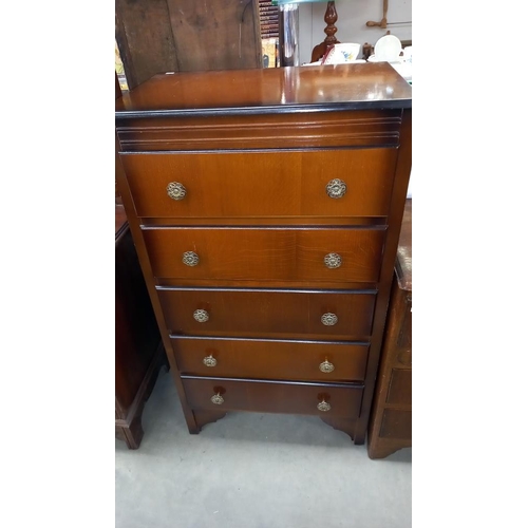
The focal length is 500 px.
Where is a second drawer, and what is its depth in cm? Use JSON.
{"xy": [266, 255], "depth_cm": 130.2}
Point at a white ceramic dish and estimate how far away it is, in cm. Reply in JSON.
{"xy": [341, 53], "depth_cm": 165.2}
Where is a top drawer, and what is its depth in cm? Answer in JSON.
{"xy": [263, 184], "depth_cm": 118.8}
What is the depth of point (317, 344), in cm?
146.5
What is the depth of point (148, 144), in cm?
117.8
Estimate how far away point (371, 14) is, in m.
1.936
